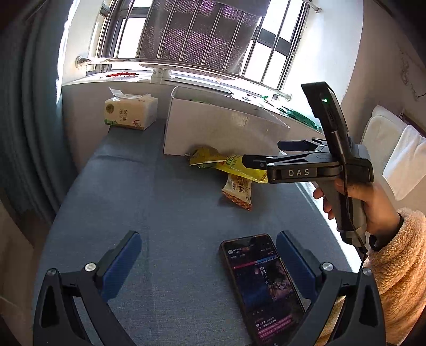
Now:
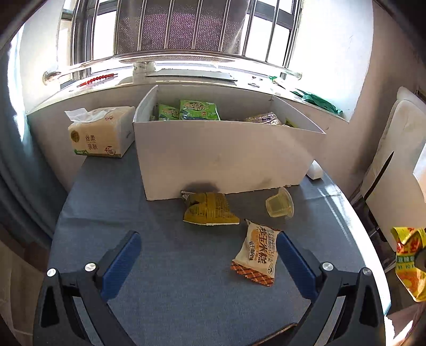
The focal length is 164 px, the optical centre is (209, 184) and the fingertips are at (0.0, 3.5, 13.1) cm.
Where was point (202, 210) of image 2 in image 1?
[202, 155]
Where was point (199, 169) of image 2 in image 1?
[202, 135]
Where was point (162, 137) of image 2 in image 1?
[187, 110]
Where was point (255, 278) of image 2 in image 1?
[238, 203]
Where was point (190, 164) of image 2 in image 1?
[198, 131]
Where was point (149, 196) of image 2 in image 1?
[165, 150]
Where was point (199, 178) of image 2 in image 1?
[201, 142]
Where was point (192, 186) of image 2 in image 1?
[196, 147]
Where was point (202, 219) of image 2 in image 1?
[201, 158]
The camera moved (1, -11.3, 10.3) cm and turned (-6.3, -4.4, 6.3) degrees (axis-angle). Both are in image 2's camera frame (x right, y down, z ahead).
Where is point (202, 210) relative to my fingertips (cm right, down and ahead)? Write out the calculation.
In image 1: (202, 155)
Lens distortion: small
Without the rotation = (202, 155) rotated by (6.3, 4.4, -6.3) degrees = (210, 136)
Disparity in y = 136 - 210 = -74 px
Pixels from centre = 136 - 184 = -48 px
Depth = (focal length × move down - pixels from centre × move ahead) / disparity = (164 × (-11.3) - (-48) × 10.3) / (-74) = (-1853.2 - (-494.4)) / (-74) = -1358.8 / (-74) = 18.4 cm
Right of the camera = (x - centre x) × depth / focal length = (202 - 209) × 18.4 / 164 = -0.8 cm
Down from the camera = (y - centre y) × depth / focal length = (210 - 184) × 18.4 / 164 = 2.9 cm
Offset = (right, down, depth) - fingertips = (-0.8, 2.9, 18.4) - (0.0, 3.5, 13.1) = (-0.8, -0.6, 5.3) cm
Would closing now pinch that exact spot? no
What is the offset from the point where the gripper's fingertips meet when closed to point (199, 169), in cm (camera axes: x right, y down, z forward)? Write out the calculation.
In image 1: (202, 135)
Lens distortion: small
Without the rotation = (202, 135) rotated by (6.3, 4.4, -6.3) degrees = (208, 115)
Disparity in y = 115 - 169 = -54 px
Pixels from centre = 115 - 184 = -69 px
Depth = (focal length × move down - pixels from centre × move ahead) / disparity = (164 × (-11.3) - (-69) × 10.3) / (-54) = (-1853.2 - (-710.7)) / (-54) = -1142.5 / (-54) = 21.2 cm
Right of the camera = (x - centre x) × depth / focal length = (199 - 209) × 21.2 / 164 = -1.3 cm
Down from the camera = (y - centre y) × depth / focal length = (169 - 184) × 21.2 / 164 = -1.9 cm
Offset = (right, down, depth) - fingertips = (-1.3, -1.9, 21.2) - (0.0, 3.5, 13.1) = (-1.3, -5.4, 8.1) cm
Would closing now pinch that exact spot? no
